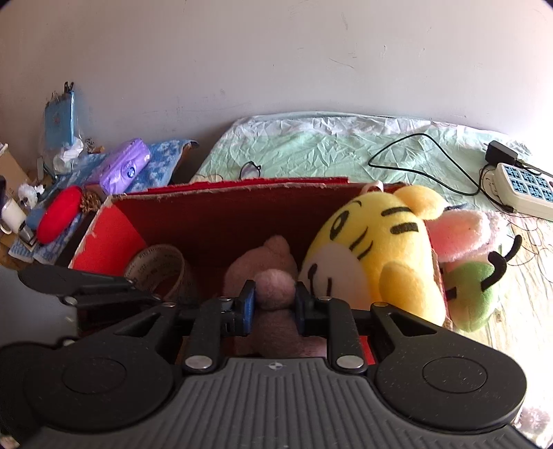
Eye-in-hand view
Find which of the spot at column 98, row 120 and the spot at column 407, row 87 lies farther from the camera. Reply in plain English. Probably the spot at column 98, row 120.
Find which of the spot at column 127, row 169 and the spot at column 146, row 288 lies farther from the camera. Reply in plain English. Probably the spot at column 127, row 169.
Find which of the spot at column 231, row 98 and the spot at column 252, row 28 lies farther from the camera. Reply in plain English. Probably the spot at column 231, row 98.
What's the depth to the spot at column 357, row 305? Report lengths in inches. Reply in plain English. 5.0 inches or so.
